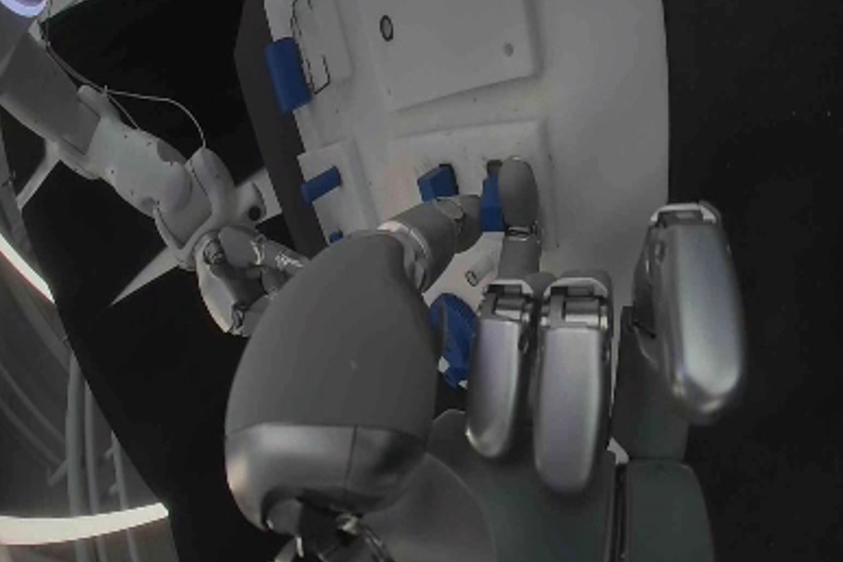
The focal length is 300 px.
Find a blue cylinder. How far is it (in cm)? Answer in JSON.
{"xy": [285, 62], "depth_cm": 23.8}
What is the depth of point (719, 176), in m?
0.082
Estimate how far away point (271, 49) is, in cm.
23.0
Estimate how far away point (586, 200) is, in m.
0.120
